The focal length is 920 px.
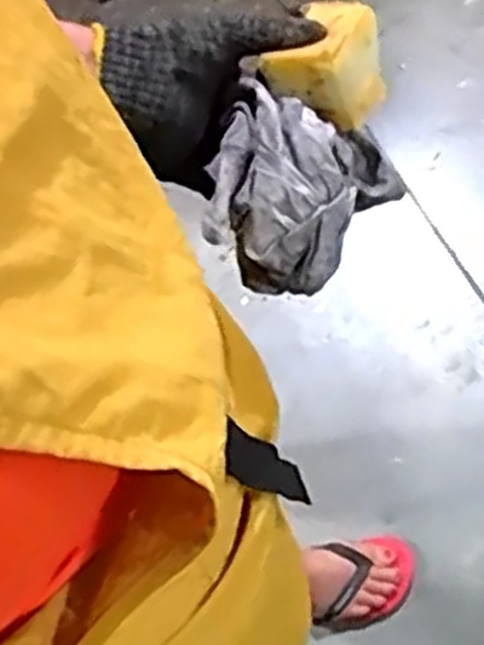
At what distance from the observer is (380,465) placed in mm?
1352

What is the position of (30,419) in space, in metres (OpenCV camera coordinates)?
(-0.057, 0.026, 0.259)

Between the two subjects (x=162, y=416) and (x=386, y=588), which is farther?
(x=386, y=588)

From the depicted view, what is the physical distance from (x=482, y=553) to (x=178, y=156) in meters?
0.93

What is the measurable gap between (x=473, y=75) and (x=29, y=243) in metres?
1.46

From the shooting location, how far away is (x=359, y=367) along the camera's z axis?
4.611 ft

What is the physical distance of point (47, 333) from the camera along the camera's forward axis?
27.7cm

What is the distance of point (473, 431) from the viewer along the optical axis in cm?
133.9

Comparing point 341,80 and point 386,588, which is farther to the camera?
point 386,588

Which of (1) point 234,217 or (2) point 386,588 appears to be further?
(2) point 386,588

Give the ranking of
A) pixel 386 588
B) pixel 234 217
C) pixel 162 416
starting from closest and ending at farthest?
pixel 162 416
pixel 234 217
pixel 386 588

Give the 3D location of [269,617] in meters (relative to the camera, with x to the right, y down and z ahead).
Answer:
(0.020, 0.205, 0.665)

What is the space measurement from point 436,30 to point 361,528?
919mm

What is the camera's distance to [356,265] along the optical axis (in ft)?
4.76

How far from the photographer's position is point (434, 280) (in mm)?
1431

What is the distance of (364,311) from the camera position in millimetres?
1430

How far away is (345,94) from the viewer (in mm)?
514

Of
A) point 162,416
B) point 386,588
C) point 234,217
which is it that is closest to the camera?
point 162,416

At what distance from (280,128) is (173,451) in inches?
9.45

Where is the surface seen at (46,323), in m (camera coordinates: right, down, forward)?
(-0.058, 0.000, 0.280)

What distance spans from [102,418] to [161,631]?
245 millimetres

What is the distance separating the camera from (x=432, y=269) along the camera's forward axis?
143.8 centimetres
